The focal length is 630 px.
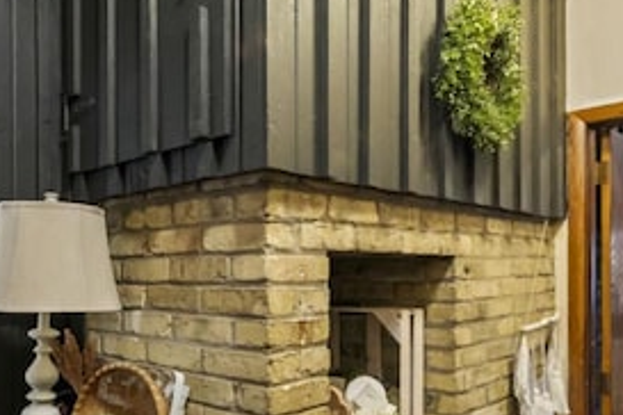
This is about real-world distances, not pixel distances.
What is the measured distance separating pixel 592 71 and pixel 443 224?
1146 millimetres

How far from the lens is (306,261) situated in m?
1.46

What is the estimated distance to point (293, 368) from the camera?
1.39 metres

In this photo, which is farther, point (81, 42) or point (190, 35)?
point (81, 42)

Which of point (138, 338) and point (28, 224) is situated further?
point (138, 338)

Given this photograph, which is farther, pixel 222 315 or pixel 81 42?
pixel 81 42

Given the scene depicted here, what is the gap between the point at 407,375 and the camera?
2.08 meters

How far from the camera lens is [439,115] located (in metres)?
1.91

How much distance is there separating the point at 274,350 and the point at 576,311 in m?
1.71

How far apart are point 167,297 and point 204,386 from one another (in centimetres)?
26

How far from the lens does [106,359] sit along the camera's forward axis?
1764 millimetres

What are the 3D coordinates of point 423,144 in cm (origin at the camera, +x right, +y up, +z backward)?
(29, 16, -182)

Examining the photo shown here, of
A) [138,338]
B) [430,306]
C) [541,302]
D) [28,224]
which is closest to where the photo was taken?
[28,224]

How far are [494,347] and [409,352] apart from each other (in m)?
0.35

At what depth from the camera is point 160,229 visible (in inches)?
64.7

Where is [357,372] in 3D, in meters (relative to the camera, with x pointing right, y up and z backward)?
(0.16, -0.62, -2.29)

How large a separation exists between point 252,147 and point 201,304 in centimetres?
41

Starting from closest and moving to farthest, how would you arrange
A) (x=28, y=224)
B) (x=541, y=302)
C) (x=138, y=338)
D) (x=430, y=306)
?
(x=28, y=224) → (x=138, y=338) → (x=430, y=306) → (x=541, y=302)

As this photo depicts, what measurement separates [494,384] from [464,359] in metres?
0.26

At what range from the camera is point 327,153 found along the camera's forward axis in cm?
146

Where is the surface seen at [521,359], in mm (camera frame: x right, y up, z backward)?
(734, -558, -2322)

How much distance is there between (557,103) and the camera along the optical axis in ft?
8.92

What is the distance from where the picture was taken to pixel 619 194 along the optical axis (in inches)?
111
